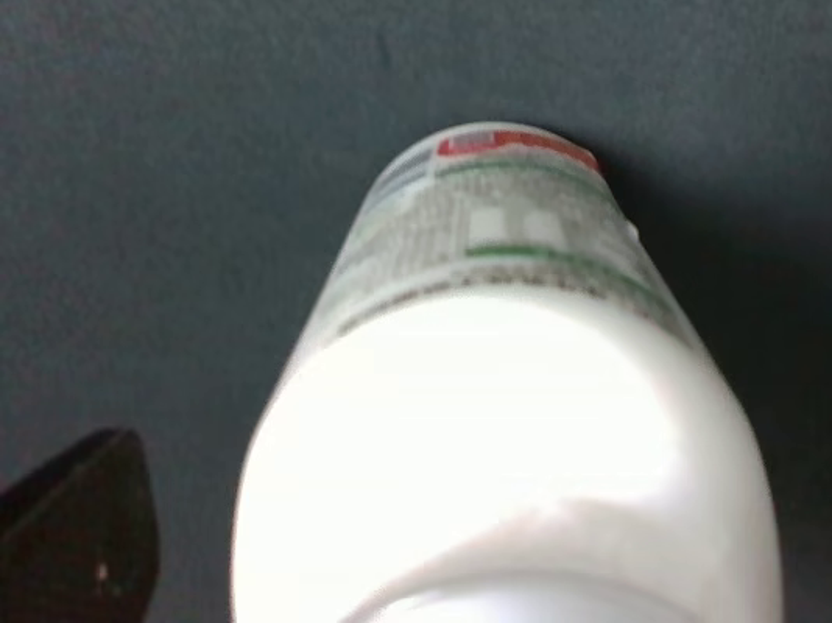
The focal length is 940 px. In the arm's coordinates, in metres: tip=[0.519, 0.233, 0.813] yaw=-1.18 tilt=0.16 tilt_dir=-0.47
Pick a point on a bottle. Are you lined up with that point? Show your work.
Bottle: pixel (504, 435)
Where the gripper would land: (479, 298)
Gap right in the image ≈ -0.008 m, ignoring height (the point only appears right of the landing spot because of the viewpoint)
Gap up in the image ≈ 0.028 m, ignoring height (the point only appears below the landing spot because of the viewpoint)
Image right, in the arm's axes = (cos(yaw), sin(yaw)) = (cos(-1.18), sin(-1.18)) = (0.381, -0.925)
Image up, in the arm's axes = (-sin(yaw), cos(yaw)) = (0.925, 0.381)
Move = gap right × image right + gap up × image up = -0.008 × (0.381, -0.925) + 0.028 × (0.925, 0.381) = (0.023, 0.018) m
New position = tip + move = (0.519, 0.233) + (0.023, 0.018) = (0.542, 0.251) m
Distance to move = √(0.023² + 0.018²) = 0.029 m
Lined up (within 0.02 m)? 0.029 ≥ 0.02, so no
